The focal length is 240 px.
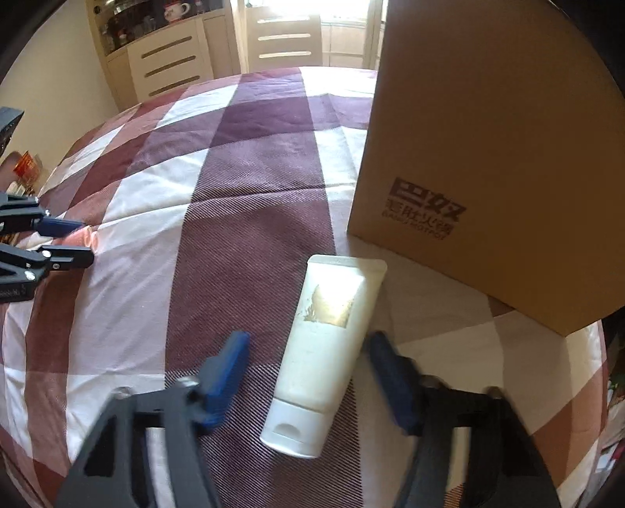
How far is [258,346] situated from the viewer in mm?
136

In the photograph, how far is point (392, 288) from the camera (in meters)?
0.152

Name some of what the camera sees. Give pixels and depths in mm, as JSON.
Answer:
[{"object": "tube", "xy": [324, 352], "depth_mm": 111}]

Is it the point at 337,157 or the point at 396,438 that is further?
the point at 337,157

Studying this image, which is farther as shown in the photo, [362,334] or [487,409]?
[362,334]

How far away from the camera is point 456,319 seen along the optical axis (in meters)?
0.141

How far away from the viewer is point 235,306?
148 millimetres

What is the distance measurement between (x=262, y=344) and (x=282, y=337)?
1.3 cm

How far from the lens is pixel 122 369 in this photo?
12.5 centimetres

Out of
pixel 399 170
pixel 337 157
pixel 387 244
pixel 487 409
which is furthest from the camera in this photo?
pixel 337 157

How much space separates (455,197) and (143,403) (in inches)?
6.45

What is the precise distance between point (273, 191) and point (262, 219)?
0.031 metres

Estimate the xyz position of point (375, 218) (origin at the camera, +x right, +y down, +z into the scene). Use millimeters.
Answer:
(42, -32, 142)

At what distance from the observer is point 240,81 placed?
1.069 feet

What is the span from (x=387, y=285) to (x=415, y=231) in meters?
0.041

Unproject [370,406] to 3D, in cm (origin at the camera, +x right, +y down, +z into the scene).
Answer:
(3.6, 7.9, 11.9)

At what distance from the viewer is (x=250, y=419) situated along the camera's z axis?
4.54 inches

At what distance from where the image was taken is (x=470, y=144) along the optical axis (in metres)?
0.073
